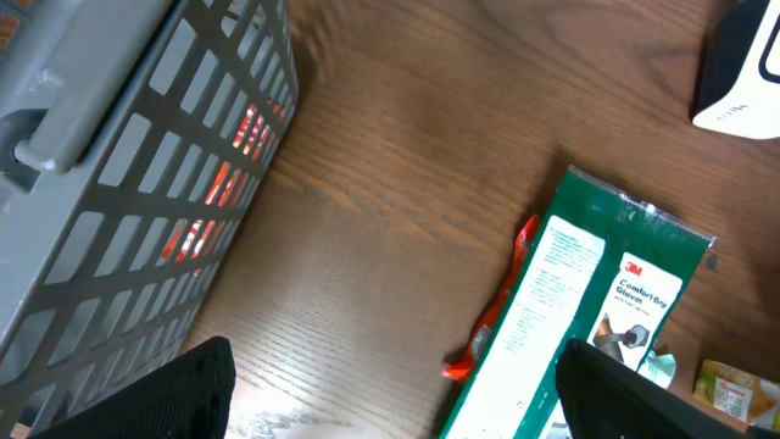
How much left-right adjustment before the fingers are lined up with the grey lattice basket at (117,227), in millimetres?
104 to the left

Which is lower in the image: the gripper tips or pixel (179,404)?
pixel (179,404)

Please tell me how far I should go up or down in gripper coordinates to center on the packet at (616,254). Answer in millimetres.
99 down

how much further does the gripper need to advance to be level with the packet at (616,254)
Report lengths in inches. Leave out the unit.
8.4

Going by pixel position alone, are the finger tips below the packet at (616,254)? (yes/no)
yes

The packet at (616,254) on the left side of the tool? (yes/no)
no

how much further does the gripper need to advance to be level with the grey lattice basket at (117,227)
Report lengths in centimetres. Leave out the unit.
6.2

